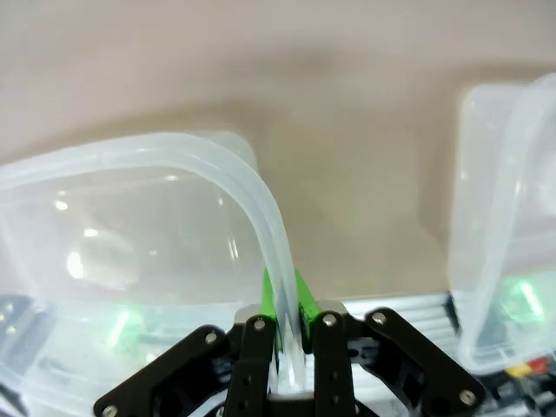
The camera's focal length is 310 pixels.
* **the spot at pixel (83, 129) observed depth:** 20.5 cm.
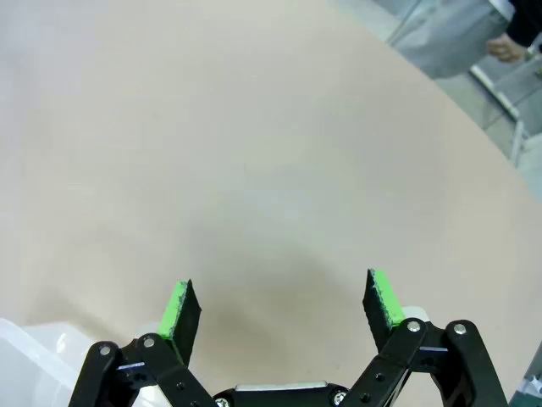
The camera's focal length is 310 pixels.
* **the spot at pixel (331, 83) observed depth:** 26.9 cm.
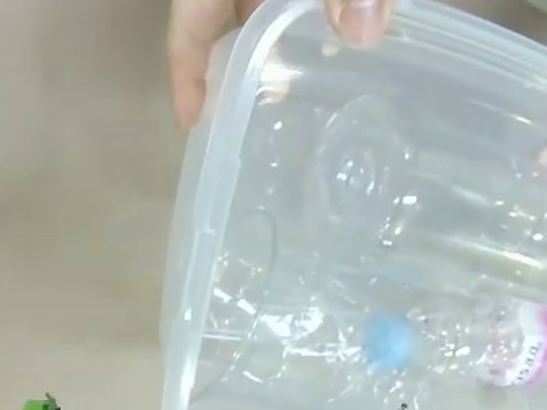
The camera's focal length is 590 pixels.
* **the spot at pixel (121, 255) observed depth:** 37.0 cm.
